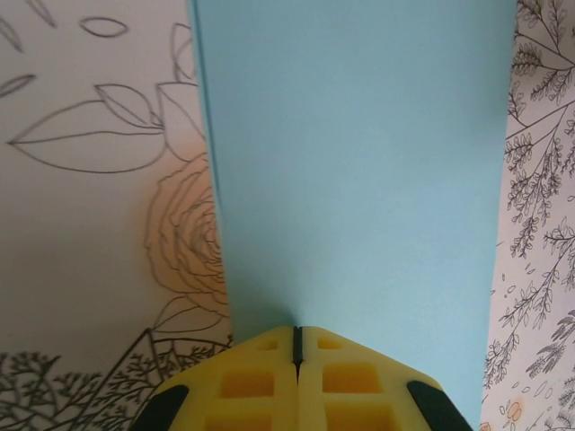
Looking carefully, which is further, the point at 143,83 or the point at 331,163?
the point at 331,163

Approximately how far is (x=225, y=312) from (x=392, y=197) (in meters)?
0.057

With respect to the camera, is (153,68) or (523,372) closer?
(153,68)

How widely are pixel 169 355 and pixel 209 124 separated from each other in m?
0.055

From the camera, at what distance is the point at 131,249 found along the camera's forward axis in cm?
7.4

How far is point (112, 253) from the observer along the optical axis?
2.85 inches

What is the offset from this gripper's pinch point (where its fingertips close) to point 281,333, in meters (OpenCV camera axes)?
(-0.004, -0.006, -0.009)

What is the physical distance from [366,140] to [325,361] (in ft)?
0.185

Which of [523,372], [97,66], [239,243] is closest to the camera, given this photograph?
[97,66]

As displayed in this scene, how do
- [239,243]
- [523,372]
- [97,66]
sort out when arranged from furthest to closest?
[523,372], [239,243], [97,66]

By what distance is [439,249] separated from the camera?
117mm

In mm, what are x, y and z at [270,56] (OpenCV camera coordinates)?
(-4, -36, 79)

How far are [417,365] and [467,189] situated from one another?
65mm

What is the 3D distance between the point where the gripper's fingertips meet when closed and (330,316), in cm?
1.3

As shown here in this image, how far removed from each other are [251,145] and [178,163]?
0.017 m

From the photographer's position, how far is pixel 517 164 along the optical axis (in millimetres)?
131

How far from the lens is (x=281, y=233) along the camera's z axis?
0.088m

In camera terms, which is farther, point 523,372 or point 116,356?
point 523,372

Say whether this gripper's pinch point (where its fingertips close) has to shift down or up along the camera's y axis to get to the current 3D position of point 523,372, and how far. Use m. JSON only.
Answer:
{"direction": "down", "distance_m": 0.041}

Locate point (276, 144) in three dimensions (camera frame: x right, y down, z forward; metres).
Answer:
(-0.003, -0.017, 0.083)

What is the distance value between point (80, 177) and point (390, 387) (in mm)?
70

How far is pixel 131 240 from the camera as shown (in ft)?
0.241

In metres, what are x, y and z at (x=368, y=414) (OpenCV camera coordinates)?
(0.013, 0.033, 0.058)

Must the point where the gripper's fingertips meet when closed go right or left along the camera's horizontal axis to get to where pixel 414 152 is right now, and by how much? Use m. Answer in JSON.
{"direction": "right", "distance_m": 0.035}

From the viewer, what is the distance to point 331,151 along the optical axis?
9.0cm

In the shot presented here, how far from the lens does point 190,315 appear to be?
3.26 inches

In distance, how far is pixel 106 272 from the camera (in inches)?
2.85
